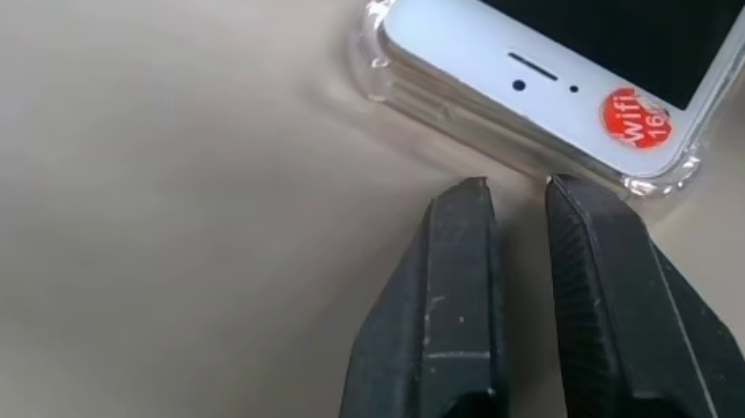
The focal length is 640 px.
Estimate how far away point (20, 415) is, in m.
0.081
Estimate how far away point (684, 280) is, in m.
0.070
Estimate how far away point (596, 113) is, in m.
0.104
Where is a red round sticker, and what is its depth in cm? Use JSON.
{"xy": [638, 122], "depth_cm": 10.4}
